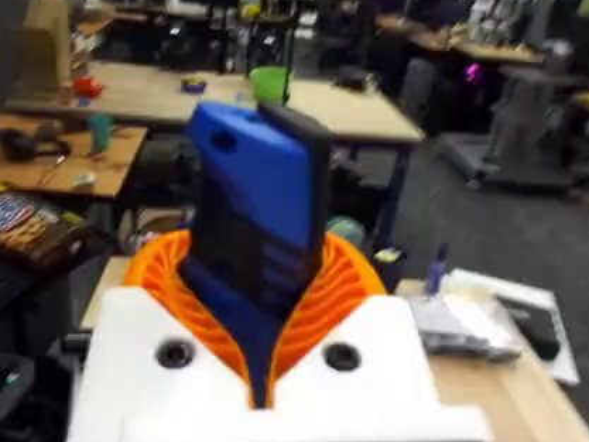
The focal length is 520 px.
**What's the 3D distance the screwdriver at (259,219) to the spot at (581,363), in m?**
2.63 meters

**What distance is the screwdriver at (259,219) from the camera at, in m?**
0.17 meters

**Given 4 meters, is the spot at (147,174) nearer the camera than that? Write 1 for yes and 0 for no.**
1

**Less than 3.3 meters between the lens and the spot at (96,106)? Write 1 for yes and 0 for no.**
1

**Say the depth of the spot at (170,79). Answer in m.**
2.66 meters

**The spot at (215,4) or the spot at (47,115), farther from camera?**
the spot at (215,4)

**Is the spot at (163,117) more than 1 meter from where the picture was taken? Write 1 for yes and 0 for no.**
1

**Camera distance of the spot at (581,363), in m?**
2.40 meters

